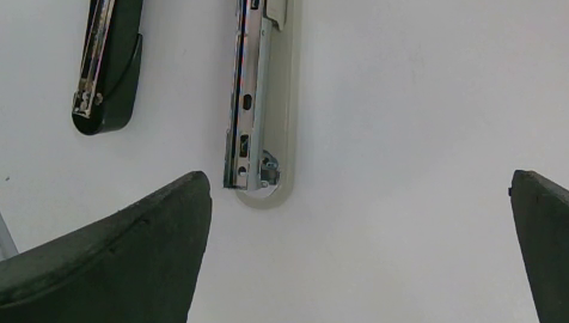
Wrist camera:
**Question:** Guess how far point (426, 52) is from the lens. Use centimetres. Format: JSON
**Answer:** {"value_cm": 26.6}

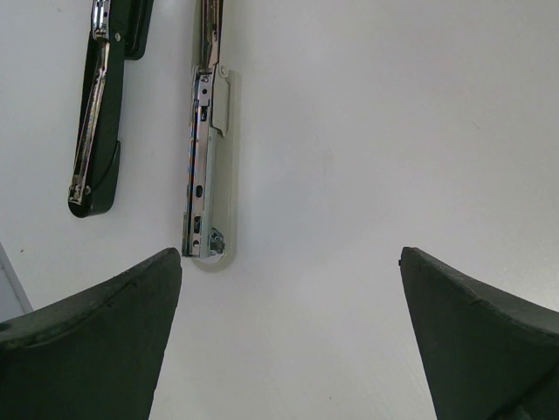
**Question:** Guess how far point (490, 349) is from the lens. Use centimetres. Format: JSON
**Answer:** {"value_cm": 8.1}

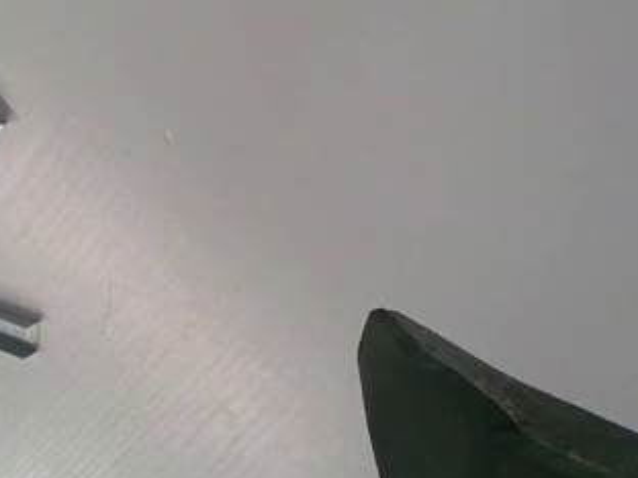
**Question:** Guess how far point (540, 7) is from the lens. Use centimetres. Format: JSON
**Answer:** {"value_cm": 23.4}

